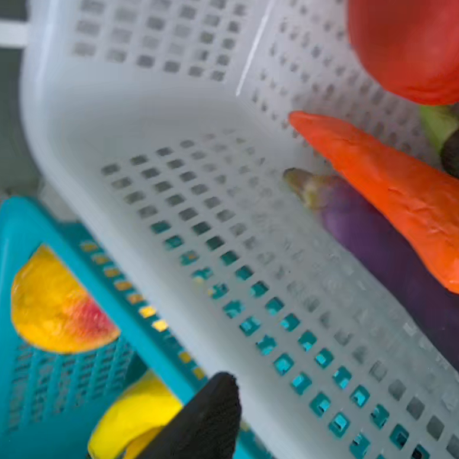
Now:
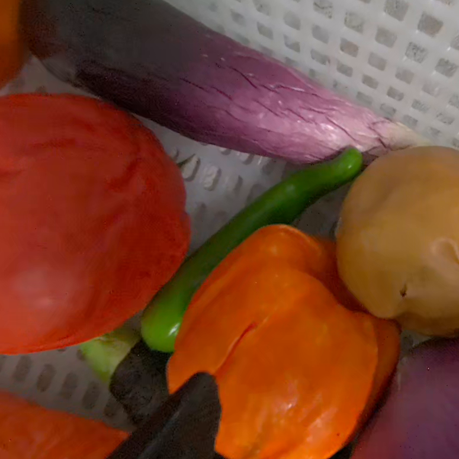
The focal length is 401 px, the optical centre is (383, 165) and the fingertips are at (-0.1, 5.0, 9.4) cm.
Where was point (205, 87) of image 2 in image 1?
out of view
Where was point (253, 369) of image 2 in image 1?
out of view
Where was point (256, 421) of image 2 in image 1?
out of view
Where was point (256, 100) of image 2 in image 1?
out of view
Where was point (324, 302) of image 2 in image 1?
out of view
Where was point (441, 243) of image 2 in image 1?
out of view
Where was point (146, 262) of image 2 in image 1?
out of view
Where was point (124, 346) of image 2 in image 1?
[455, 123]
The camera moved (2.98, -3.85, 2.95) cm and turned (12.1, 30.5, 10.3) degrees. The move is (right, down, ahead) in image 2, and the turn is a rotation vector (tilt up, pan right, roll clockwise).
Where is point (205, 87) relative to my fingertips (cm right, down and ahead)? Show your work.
In image 1: out of view, so can't triangulate
Estimated depth ≈ 13.6 cm
Right of the camera ≈ -6.1 cm
Down from the camera ≈ -2.5 cm
From the fingertips = (right, down, depth) − fingertips = (-6.1, -2.5, 13.6) − (-0.1, 5.0, 9.4) = (-6.0, -7.5, 4.2) cm
Would the fingertips close on that exact spot? no
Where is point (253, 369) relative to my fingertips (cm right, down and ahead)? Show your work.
In image 1: out of view, so can't triangulate
Estimated depth ≈ 11.2 cm
Right of the camera ≈ -3.7 cm
Down from the camera ≈ 5.3 cm
From the fingertips = (right, down, depth) − fingertips = (-3.7, 5.3, 11.2) − (-0.1, 5.0, 9.4) = (-3.6, 0.3, 1.8) cm
Would the fingertips close on that exact spot? maybe
